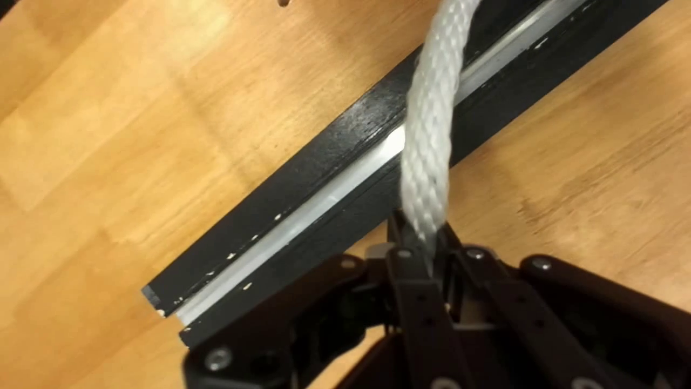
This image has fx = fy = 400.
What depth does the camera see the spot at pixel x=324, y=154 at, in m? 0.247 m
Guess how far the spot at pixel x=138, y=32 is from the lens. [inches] 12.8 in
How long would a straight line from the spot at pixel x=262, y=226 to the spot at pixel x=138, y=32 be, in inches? 8.0 in
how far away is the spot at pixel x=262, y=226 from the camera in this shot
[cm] 25.9 cm
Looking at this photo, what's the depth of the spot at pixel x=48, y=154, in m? 0.353 m
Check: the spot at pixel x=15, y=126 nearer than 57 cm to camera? Yes
